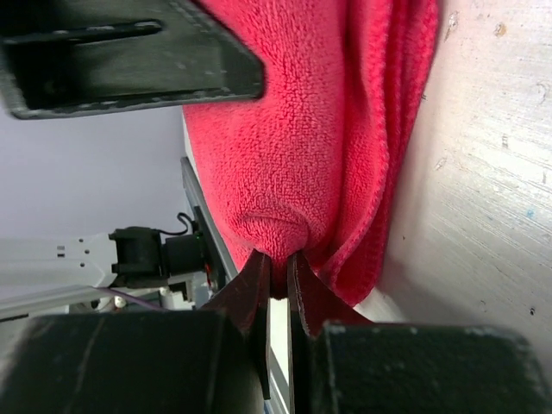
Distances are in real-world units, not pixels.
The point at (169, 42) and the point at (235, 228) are 6.8 centimeters apart.
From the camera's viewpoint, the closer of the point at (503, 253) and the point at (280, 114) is the point at (503, 253).
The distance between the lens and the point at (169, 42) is 10.5 centimeters.
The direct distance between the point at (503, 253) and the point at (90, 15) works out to 13.9 centimeters.
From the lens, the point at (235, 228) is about 13.4 centimeters away.
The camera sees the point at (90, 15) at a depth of 10.4 centimeters.
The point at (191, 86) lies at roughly 10.9 centimeters from the camera.
